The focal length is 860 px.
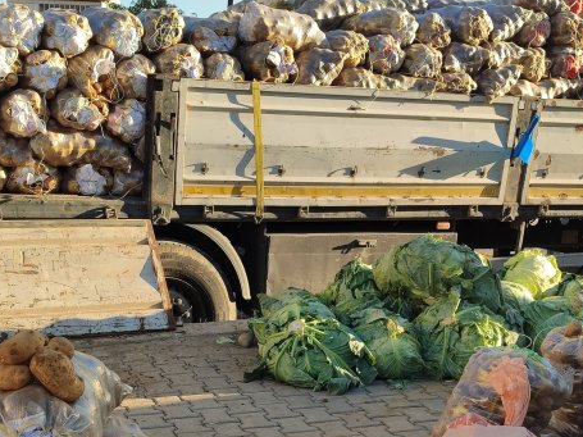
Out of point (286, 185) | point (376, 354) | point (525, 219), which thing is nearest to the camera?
point (376, 354)

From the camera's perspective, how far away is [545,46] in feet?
28.8

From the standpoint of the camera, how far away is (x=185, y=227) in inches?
270

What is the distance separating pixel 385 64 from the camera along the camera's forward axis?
7.65 m

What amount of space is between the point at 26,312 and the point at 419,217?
3.48 m

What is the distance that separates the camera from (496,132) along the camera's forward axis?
782 centimetres

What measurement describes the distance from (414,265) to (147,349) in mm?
2005

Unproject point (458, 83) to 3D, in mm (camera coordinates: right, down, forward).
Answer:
(1489, -1206, 7794)

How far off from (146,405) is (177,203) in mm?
1934

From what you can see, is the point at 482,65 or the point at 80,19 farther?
the point at 482,65

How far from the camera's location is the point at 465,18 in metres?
8.07

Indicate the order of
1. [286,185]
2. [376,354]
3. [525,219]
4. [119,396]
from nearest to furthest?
[119,396] → [376,354] → [286,185] → [525,219]

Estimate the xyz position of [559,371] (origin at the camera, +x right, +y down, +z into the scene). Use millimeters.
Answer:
(1211, 691, 3965)

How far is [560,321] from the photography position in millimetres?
6395

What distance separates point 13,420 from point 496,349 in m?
2.03

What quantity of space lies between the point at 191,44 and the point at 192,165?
108 cm

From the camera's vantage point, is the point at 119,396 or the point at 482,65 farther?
the point at 482,65

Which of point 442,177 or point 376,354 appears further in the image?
point 442,177

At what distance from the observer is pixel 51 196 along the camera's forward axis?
6.40m

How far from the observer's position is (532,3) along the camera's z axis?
8658 mm

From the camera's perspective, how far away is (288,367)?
561cm

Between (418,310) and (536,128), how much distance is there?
2487 mm

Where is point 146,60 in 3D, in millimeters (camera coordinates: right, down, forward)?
(-1141, -1243, 6719)
